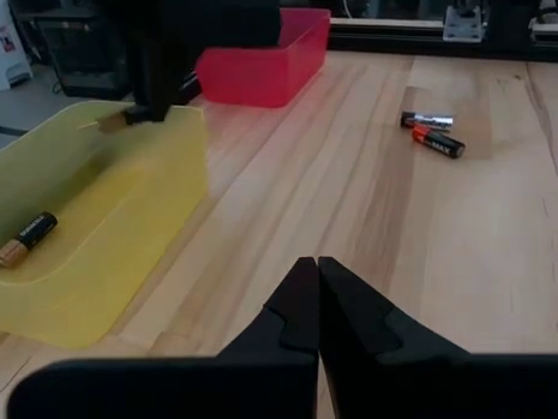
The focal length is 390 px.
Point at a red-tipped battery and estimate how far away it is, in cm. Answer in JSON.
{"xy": [436, 141], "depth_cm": 35.2}
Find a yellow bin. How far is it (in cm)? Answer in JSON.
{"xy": [120, 183], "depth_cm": 34.6}
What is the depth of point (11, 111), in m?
2.578
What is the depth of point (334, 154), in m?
0.364
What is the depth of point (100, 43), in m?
2.423
